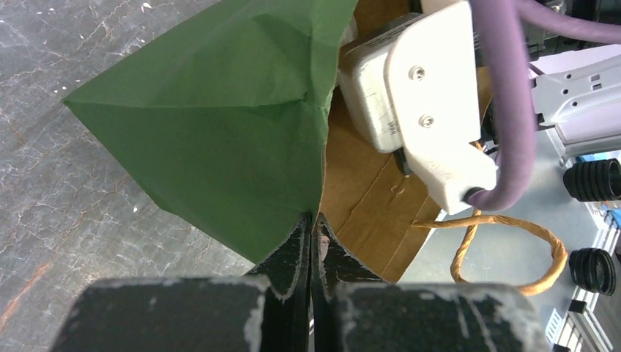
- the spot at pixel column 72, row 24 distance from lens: 0.309 meters
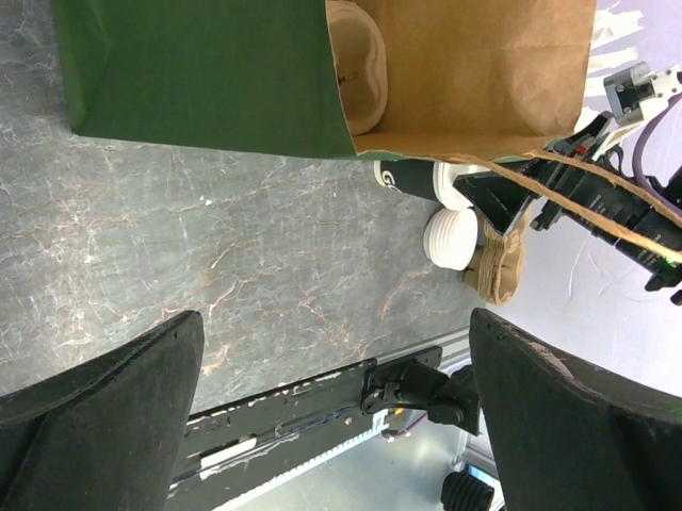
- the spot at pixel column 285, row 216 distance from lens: 0.482 meters
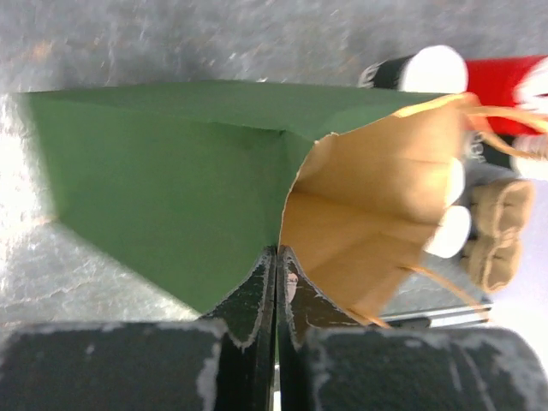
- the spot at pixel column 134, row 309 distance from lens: 0.465 meters
